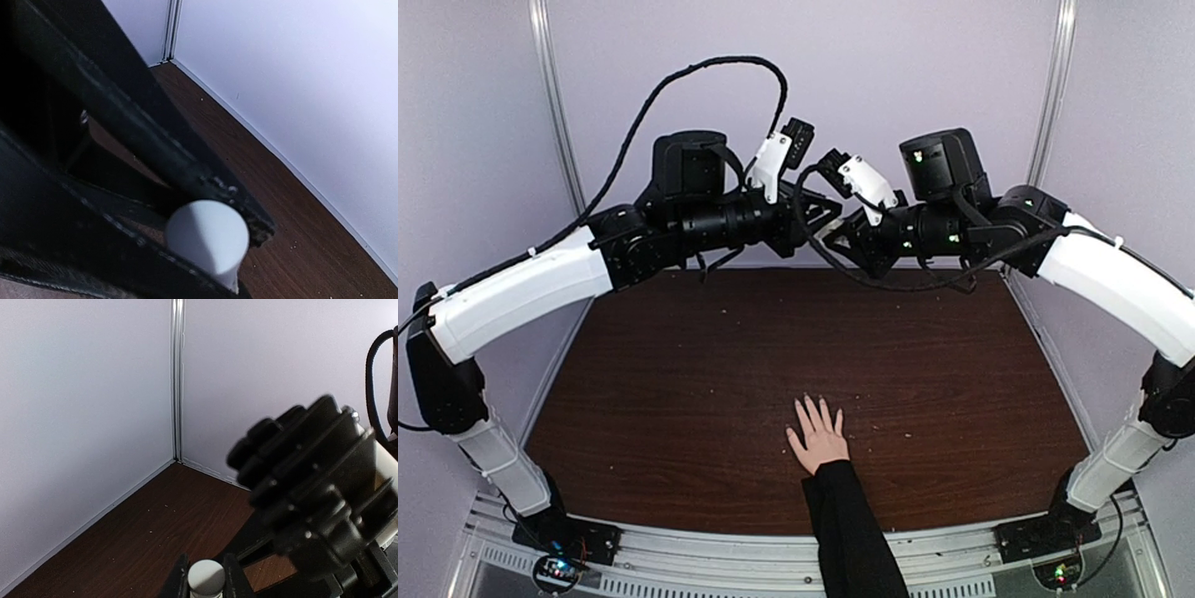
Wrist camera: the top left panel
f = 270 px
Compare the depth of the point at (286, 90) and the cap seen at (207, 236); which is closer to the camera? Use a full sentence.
Between the point at (286, 90) and the cap seen at (207, 236), the one more in the foreground is the cap seen at (207, 236).
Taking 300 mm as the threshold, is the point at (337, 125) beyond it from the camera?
yes
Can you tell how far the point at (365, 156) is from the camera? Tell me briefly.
The point at (365, 156) is at a depth of 484 mm.
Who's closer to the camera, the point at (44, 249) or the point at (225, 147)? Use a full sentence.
Comparing how far the point at (44, 249) and the point at (225, 147) are from the camera, the nearer is the point at (44, 249).
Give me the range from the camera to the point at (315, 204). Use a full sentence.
The range from the camera to the point at (315, 204) is 571 mm.
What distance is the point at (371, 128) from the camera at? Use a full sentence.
The range from the camera to the point at (371, 128) is 453 mm.
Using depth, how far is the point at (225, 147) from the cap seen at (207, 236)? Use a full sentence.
The point at (225, 147) and the cap seen at (207, 236) are 586 mm apart.
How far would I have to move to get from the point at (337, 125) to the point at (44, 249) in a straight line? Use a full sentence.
The actual distance between the point at (337, 125) and the point at (44, 249) is close to 583 mm.
